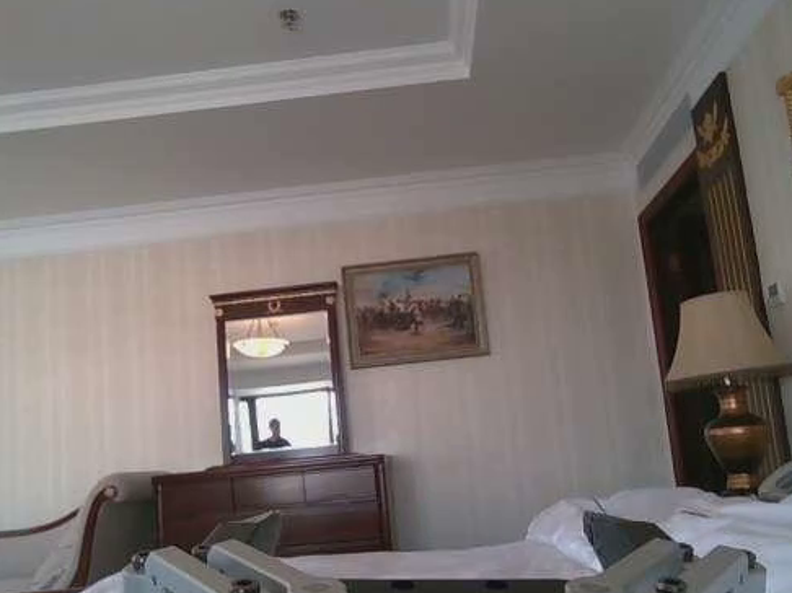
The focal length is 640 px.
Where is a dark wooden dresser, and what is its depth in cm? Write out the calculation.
Position in the image: (330, 499)
Opposite edges: (158, 513), (386, 501)
Span in pixels = sqrt((386 - 158)**2 + (513 - 501)**2) = 228 px
True span ~ 112.2 cm
Distance = focal length * true span / span in pixels = 640 * 112.2 / 228 = 314.9 cm
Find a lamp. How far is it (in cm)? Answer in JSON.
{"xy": [727, 347], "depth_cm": 217.3}
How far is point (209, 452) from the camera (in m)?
3.614
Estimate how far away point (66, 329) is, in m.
3.744
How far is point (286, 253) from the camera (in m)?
3.745
